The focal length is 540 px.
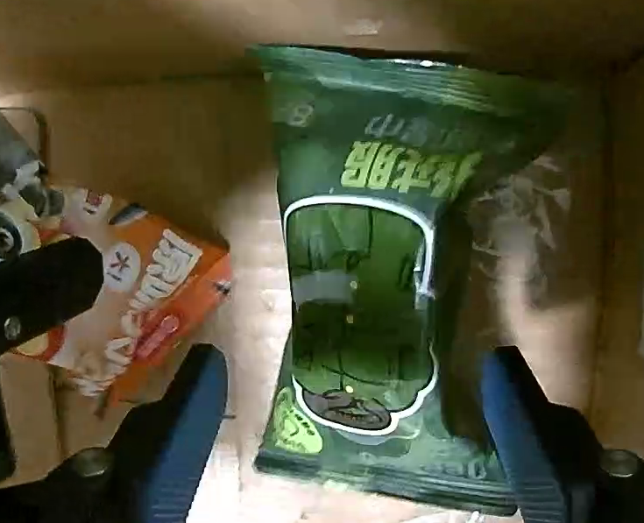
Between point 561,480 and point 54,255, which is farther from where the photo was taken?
point 54,255

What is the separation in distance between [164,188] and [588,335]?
0.145 m

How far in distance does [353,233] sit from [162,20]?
0.068 meters

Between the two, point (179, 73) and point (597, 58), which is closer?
point (597, 58)

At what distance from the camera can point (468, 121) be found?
11.5cm

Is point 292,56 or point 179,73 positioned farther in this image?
point 179,73

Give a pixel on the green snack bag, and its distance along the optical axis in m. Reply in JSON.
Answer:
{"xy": [366, 254], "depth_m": 0.114}

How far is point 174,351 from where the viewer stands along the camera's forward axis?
179mm

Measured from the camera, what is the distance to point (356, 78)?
0.126 m

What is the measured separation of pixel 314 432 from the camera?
13.5cm

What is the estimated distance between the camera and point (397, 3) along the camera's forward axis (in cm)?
10.4

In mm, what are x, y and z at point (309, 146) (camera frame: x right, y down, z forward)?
(-3, -27, 124)

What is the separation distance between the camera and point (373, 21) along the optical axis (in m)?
0.115

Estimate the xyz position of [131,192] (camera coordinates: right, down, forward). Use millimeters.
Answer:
(-66, -23, 177)

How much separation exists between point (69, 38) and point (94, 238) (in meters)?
0.058

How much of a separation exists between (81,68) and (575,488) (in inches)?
6.74

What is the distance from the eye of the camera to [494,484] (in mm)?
125

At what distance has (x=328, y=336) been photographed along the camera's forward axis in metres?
0.122
